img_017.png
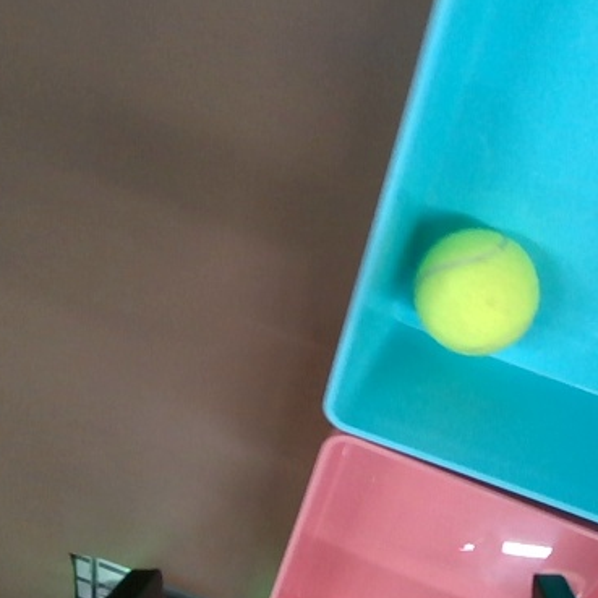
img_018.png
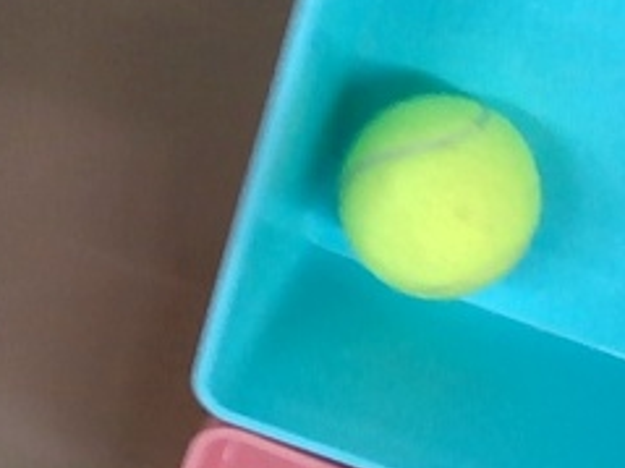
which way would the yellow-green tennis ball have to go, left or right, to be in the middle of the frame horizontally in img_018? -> left
